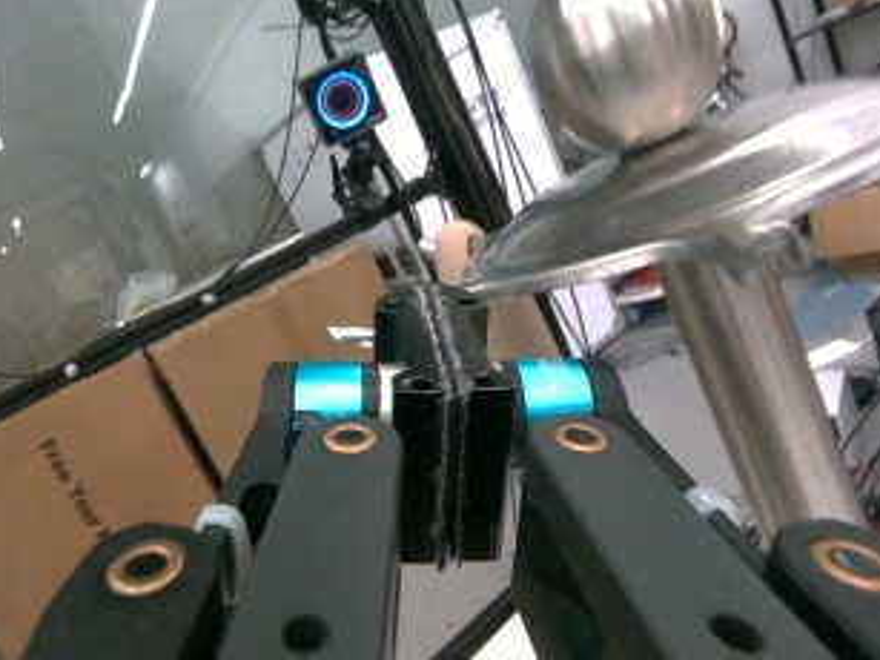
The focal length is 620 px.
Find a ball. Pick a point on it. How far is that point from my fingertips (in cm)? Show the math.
Where the fingertips would meet: at (411, 350), depth ≈ 11.2 cm
Ball: at (626, 50), depth ≈ 10.4 cm
Ahead = object depth − fingertip depth = 10.4 − 11.2 = -0.8 cm
Right of the fingertips ≈ 3.5 cm
Down from the fingertips ≈ -5.1 cm
Distance = √(ahead² + right² + down²) = √((-0.8)² + 3.5² + (-5.1)²) = 6.2 cm
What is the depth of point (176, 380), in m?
1.789
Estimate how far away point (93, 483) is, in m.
1.676
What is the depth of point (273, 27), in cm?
298.8
